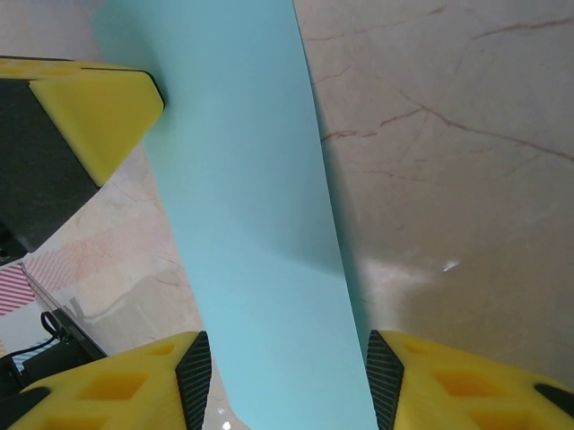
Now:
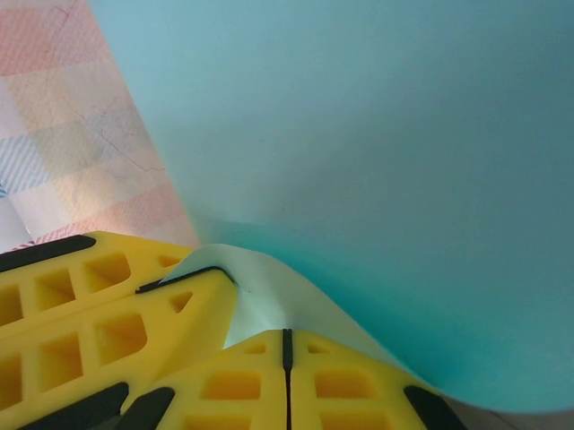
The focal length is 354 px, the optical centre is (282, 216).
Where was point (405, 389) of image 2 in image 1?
on the gripper
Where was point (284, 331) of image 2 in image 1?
on the gripper
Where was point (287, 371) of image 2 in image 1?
on the gripper
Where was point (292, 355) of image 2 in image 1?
on the gripper
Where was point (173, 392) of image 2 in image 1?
on the gripper
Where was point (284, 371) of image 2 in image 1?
on the gripper
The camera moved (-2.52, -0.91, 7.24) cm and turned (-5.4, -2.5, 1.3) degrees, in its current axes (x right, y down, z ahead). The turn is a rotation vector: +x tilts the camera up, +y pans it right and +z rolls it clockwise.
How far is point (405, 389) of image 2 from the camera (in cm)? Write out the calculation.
In image 1: it moves with the camera, so can't triangulate
Depth by eye ≈ 6.1 cm
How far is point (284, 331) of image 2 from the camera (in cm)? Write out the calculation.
In image 1: it moves with the camera, so can't triangulate
Depth by eye ≈ 8.6 cm
